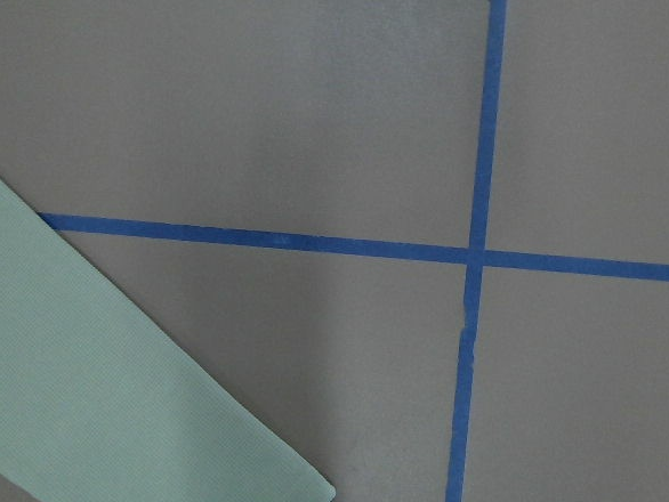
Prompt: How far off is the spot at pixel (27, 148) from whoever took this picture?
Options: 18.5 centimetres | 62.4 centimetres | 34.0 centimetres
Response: 34.0 centimetres

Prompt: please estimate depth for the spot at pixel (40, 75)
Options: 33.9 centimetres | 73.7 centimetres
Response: 33.9 centimetres

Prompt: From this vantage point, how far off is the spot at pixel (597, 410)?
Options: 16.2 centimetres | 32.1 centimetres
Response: 32.1 centimetres

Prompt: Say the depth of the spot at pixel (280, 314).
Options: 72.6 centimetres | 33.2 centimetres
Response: 33.2 centimetres

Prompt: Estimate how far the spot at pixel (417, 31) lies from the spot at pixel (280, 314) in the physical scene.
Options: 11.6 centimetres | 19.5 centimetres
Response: 19.5 centimetres

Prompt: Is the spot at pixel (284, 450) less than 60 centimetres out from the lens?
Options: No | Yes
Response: Yes

